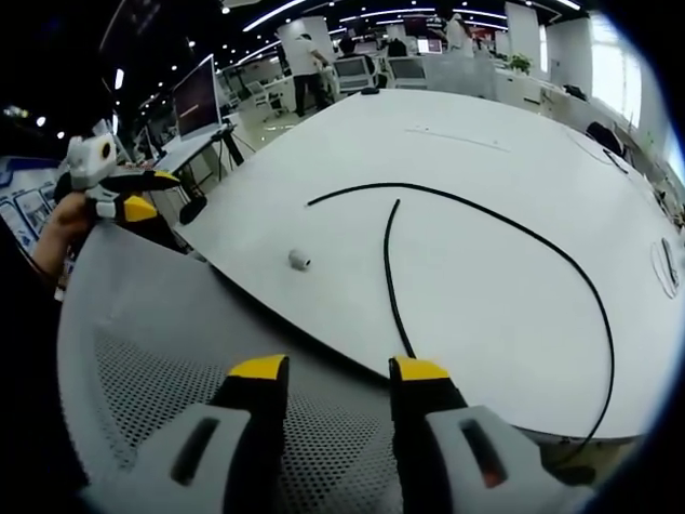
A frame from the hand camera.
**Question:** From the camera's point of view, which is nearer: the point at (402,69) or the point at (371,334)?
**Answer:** The point at (371,334).

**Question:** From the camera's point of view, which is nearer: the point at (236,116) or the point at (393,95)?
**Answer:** The point at (393,95).

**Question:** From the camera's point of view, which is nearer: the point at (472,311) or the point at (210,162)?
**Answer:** The point at (472,311).

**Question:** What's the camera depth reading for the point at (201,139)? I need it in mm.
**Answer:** 524mm.

